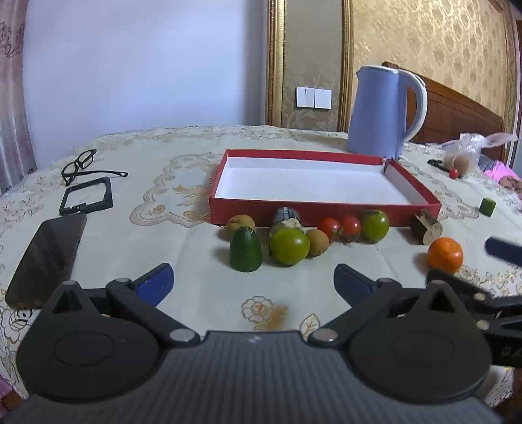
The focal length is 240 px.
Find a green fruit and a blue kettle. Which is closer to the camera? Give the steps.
Green fruit: pixel (245, 253), depth ≈ 20.6 cm
Blue kettle: pixel (377, 131), depth ≈ 49.9 cm
Compare the depths: 20.6 < 49.9
Closer: green fruit
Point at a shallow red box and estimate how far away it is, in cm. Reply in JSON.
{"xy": [321, 184], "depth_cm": 37.7}
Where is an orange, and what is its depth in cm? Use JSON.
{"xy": [444, 252], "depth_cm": 18.8}
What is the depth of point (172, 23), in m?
0.777
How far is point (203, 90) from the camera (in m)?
0.959
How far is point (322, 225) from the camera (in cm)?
25.0
